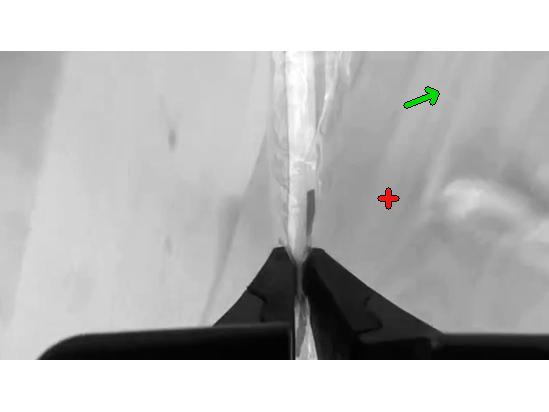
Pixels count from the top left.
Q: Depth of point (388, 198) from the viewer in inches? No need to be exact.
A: 5 inches.
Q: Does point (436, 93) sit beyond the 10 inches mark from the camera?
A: Nope.
